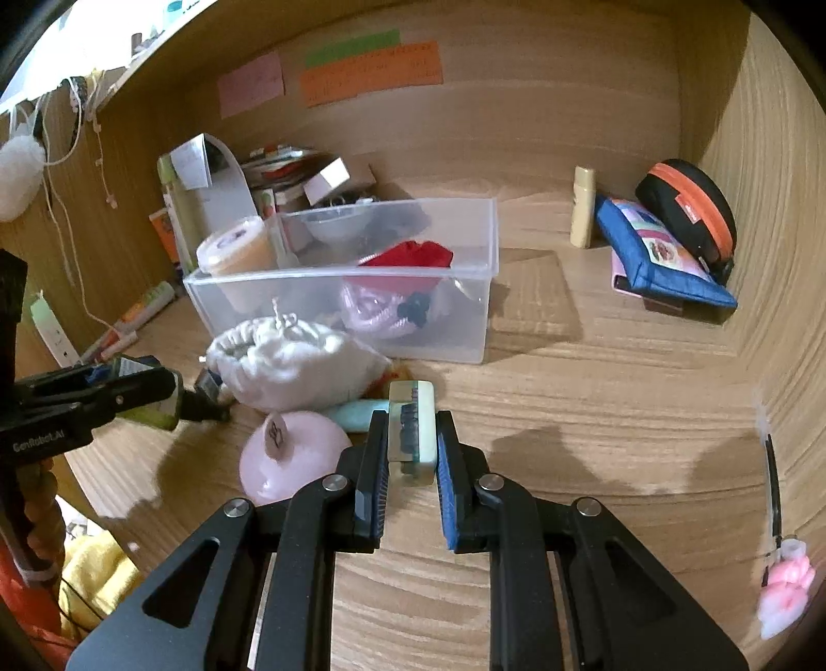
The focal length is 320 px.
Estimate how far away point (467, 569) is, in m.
0.12
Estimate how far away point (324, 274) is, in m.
0.19
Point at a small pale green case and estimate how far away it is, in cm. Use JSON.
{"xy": [411, 433], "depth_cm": 10.4}
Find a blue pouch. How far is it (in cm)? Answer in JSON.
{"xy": [656, 253], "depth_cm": 20.3}
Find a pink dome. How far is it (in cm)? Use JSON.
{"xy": [295, 459], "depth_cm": 12.9}
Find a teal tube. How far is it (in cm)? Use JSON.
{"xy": [356, 413], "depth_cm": 17.5}
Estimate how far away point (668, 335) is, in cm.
20.9
